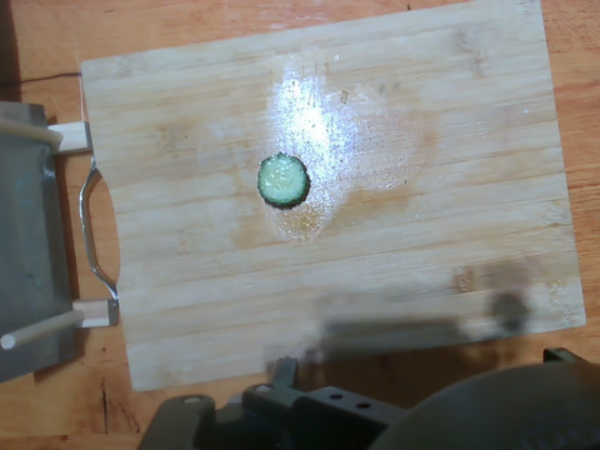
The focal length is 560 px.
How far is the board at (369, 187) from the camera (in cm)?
40.3
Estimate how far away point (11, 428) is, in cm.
43.2
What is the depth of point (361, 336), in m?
0.412
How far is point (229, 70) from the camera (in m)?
0.406
